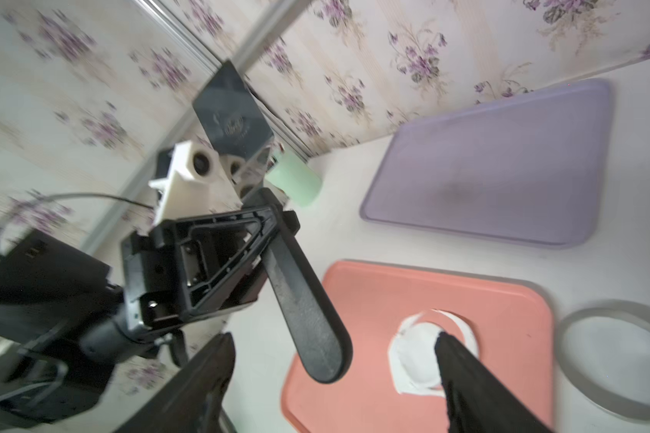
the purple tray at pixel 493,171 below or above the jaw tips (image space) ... Above.
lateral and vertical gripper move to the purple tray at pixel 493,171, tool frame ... Right: 27 cm, down: 6 cm.
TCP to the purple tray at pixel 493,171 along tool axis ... 34 cm.
